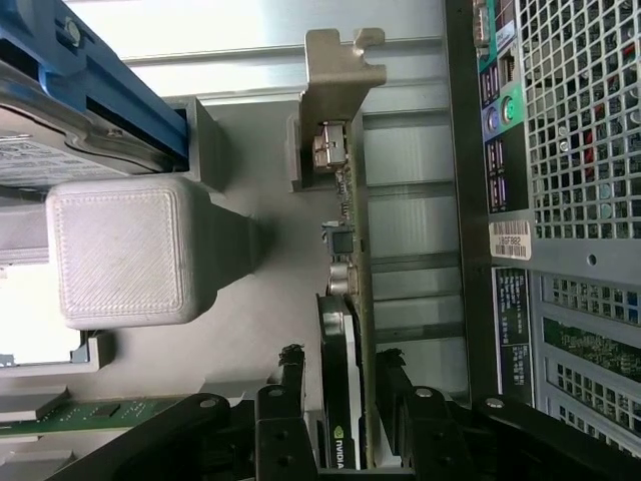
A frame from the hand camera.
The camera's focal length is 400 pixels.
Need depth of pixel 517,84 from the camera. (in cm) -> 16.7 centimetres
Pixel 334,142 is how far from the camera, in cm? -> 13.4 centimetres
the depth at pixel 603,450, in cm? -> 8.0 centimetres
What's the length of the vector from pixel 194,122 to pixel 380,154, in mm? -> 100 millimetres
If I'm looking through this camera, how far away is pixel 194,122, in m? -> 0.173 metres
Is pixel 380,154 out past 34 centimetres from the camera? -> no
